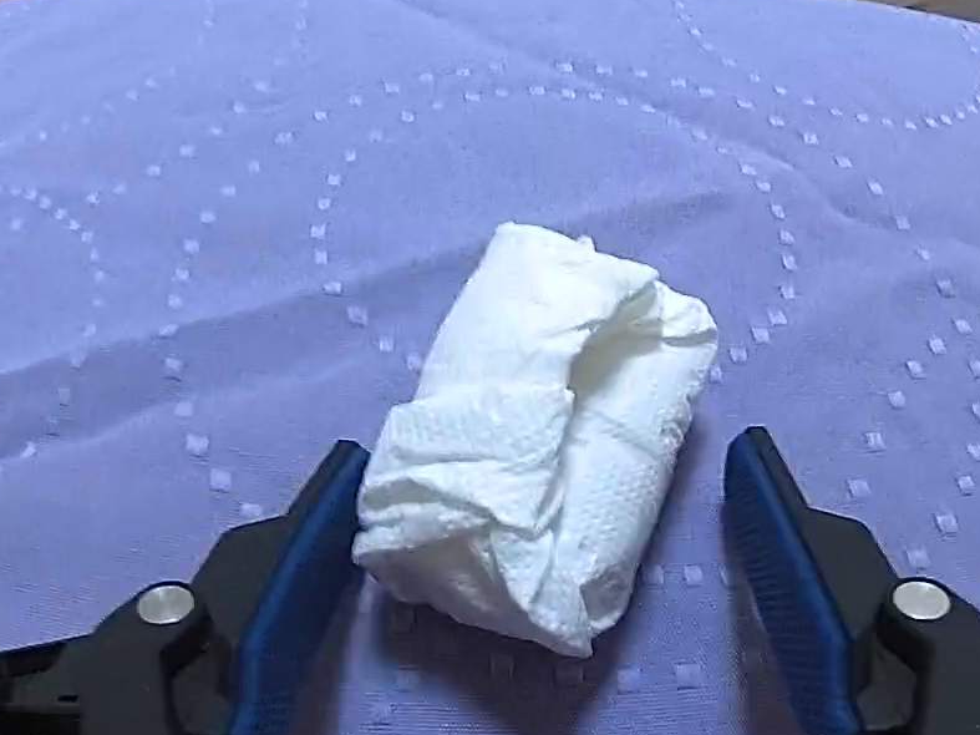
the on-screen vertical direction for getting the crumpled white tissue wad to the purple cloth seen at (40, 300) is up
For the purple cloth seen at (40, 300) to get to the crumpled white tissue wad, it must be dragged across the image to the right.
the depth move for the crumpled white tissue wad to reach the purple cloth seen at (40, 300), relative to the camera, is farther
